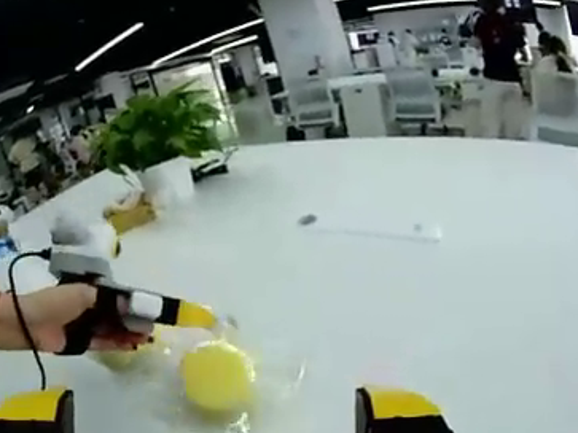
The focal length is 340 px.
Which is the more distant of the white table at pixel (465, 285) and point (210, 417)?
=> The white table at pixel (465, 285).
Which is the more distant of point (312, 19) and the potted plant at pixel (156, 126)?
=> Point (312, 19).
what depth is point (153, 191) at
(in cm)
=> 85.3cm.
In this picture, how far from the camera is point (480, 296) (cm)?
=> 36.7cm.
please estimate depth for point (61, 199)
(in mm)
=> 1452mm.
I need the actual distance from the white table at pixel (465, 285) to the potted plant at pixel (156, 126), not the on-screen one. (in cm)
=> 76.2cm.
